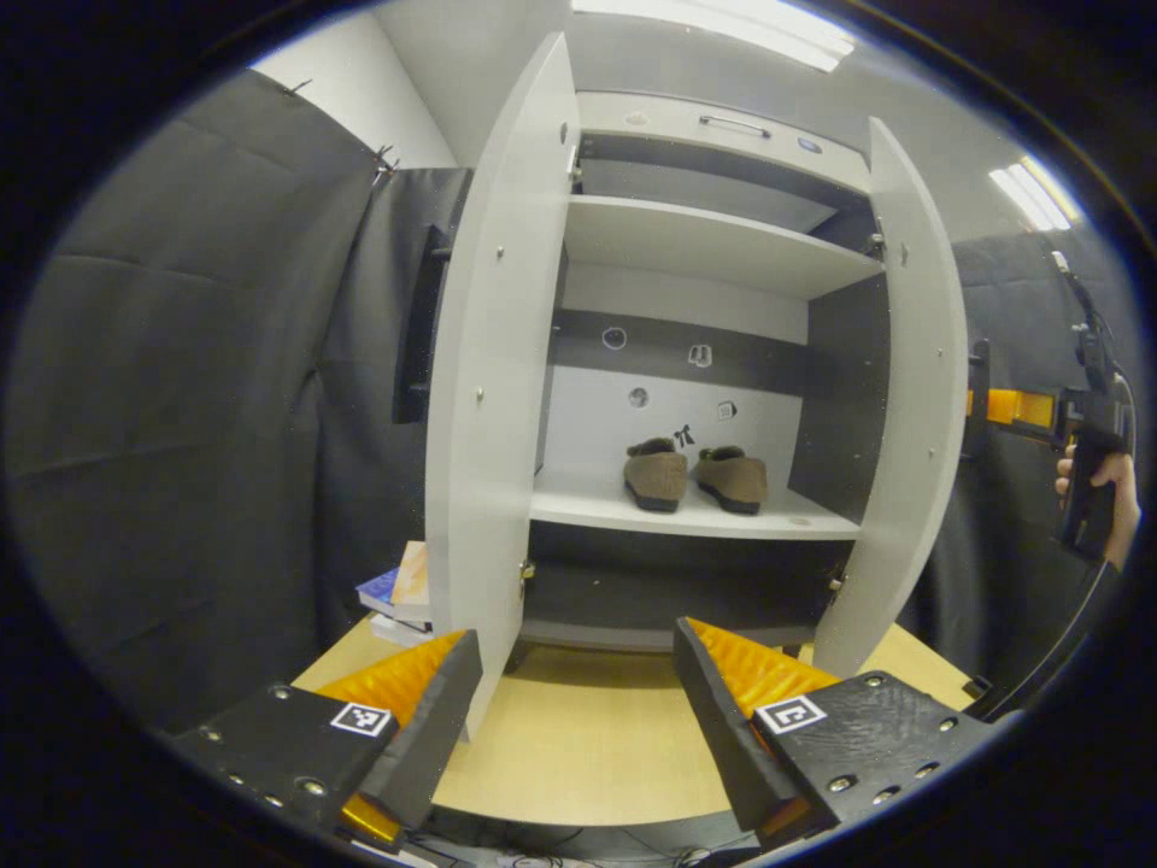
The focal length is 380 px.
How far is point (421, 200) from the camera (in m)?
1.04
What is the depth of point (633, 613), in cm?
52.6
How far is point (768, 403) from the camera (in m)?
0.67
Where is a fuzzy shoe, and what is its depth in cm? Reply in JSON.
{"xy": [657, 465], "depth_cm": 52.0}
